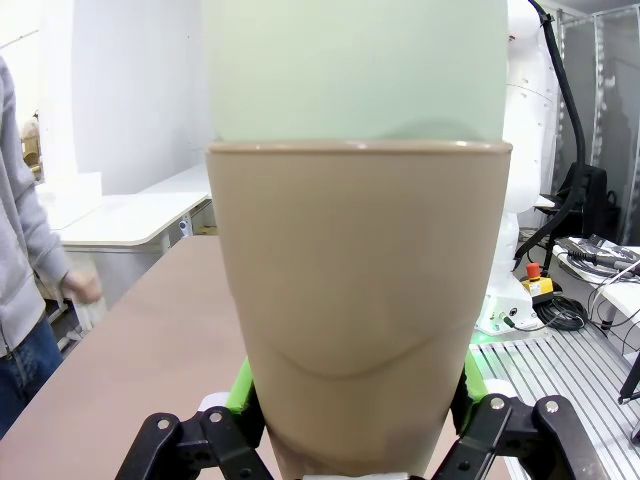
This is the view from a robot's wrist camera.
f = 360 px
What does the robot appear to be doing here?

It seems to be handling or stacking cups with its gripper.

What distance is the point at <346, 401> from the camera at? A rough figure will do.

85 millimetres.

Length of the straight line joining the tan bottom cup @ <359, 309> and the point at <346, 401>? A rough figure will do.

28 millimetres.

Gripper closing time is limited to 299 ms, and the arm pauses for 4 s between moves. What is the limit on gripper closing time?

299 ms

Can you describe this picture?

A gripper with black and green fingers is around a tan cup with a pale green one above it, in a workspace with a person at the left and a white robot arm at the right.

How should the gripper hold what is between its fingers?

Grip it gently and evenly on both sides, keeping it upright so it isn't crushed or tipped.

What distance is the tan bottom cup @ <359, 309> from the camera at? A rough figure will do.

73 millimetres.

